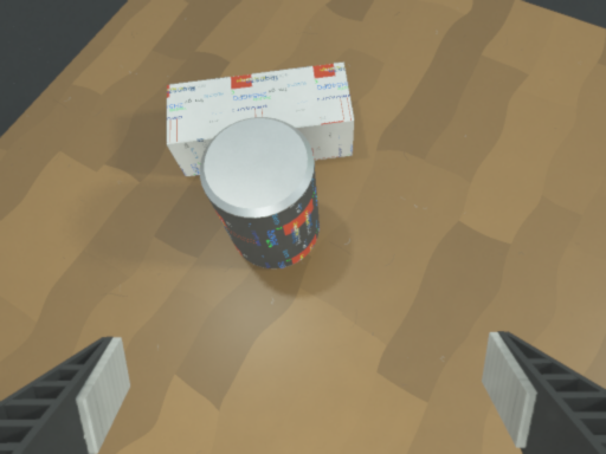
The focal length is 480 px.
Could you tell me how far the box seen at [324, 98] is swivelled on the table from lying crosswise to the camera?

around 6°

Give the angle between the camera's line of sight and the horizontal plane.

around 67°

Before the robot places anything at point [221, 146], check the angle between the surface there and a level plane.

around 0°

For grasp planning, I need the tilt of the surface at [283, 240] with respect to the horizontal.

around 90°

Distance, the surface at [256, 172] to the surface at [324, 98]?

around 12 centimeters

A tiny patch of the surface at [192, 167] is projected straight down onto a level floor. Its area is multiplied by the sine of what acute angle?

around 0°

